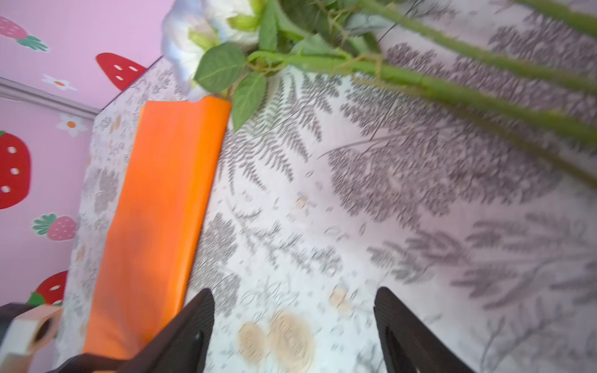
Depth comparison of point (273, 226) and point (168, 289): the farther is point (168, 289).
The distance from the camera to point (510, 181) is 98 mm.
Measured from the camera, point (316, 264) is 148 mm away.
